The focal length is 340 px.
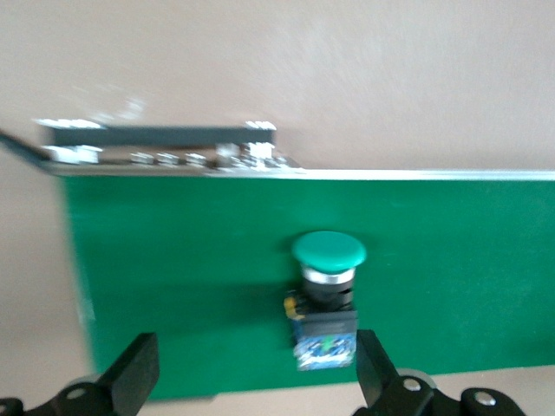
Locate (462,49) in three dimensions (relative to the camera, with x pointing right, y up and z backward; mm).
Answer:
(137, 122, -251)

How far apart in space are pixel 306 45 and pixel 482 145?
166mm

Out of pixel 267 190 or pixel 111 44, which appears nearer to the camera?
pixel 267 190

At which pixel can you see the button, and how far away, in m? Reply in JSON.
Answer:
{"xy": [325, 294], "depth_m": 0.191}

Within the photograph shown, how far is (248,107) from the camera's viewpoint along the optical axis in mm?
241

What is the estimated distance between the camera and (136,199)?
18.2 cm

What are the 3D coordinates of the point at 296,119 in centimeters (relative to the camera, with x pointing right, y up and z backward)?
(1.2, 6.9, -24.8)

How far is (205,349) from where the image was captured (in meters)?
0.21

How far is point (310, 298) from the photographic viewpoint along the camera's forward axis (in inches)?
7.75

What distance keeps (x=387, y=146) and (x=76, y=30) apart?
0.23 m

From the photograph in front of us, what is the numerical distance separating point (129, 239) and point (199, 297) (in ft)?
0.17

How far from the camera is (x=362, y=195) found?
0.645 feet

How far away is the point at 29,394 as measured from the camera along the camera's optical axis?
0.28m

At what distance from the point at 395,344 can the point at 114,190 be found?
0.670 feet

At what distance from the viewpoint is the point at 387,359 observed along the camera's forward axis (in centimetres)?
12.2

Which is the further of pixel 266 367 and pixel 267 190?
pixel 266 367

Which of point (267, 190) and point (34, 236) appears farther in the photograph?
point (34, 236)

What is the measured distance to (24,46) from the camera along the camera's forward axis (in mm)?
212
